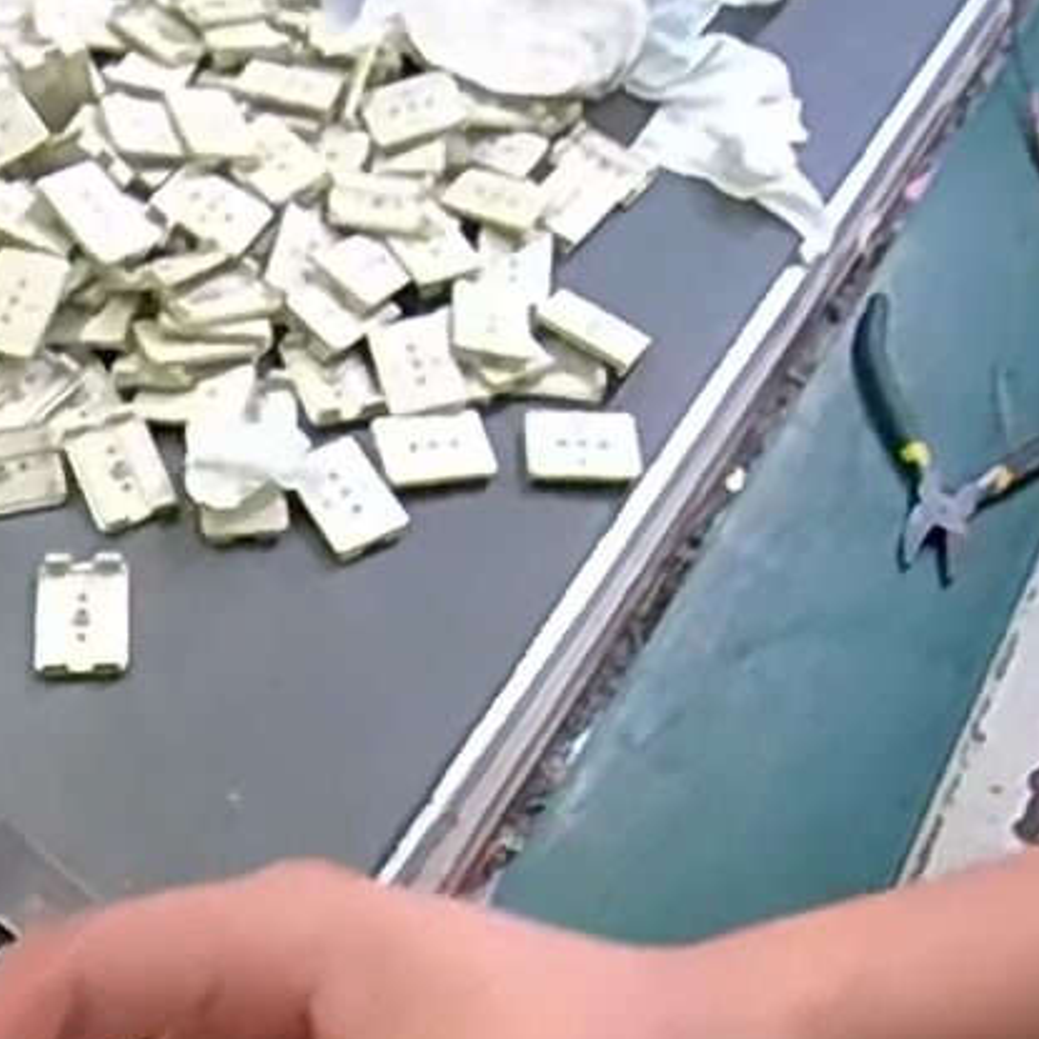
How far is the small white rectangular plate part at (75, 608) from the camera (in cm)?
46.8
